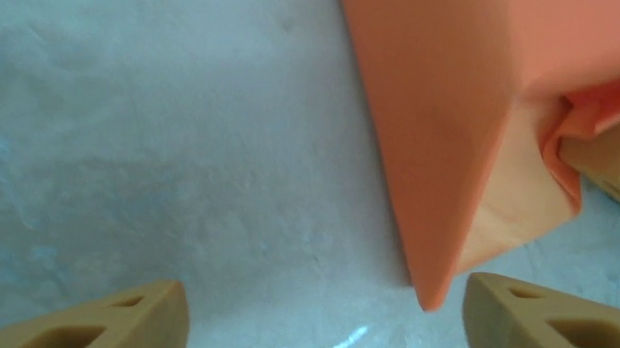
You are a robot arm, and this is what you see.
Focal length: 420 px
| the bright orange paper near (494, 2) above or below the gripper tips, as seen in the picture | above |
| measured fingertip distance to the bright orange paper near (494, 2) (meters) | 0.086 |
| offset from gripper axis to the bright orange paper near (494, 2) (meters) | 0.045 right, then 0.057 up |
